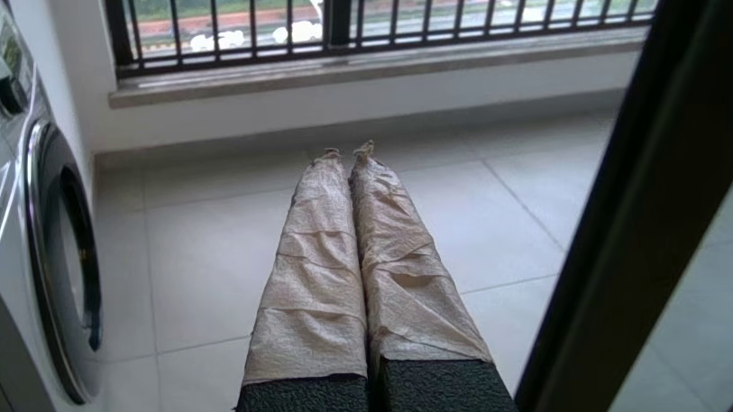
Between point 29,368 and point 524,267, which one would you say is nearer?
point 29,368

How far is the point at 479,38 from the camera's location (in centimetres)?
239.9

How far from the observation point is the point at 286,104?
6.772ft

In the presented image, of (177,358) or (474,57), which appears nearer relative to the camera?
(177,358)

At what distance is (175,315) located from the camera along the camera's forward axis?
1.557m

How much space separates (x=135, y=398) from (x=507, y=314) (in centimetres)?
100.5

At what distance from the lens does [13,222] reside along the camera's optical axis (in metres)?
0.731

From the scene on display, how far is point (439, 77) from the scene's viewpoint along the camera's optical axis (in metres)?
2.221

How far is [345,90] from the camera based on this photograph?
211.8cm

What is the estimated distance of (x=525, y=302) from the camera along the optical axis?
1.712 m

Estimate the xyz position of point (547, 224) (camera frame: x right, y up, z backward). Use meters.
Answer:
(0.581, -0.063, -1.990)

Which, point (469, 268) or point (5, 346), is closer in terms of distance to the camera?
point (5, 346)

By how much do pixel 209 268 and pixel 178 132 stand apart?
557 mm

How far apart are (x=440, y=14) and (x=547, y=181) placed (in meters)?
0.743

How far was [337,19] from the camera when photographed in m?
2.123

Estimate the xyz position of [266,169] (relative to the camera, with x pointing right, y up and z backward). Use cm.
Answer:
(-36.1, 12.7, -207.2)

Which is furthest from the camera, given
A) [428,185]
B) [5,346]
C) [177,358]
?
[428,185]

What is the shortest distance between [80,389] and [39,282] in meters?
0.211

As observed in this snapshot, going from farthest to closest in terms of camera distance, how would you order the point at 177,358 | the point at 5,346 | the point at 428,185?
the point at 428,185, the point at 177,358, the point at 5,346

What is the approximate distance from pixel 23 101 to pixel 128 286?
0.872 m

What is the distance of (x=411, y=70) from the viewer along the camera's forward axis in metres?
2.165

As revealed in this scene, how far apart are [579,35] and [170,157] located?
1699 mm

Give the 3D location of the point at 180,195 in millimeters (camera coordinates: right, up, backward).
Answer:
(-633, 35, -1938)
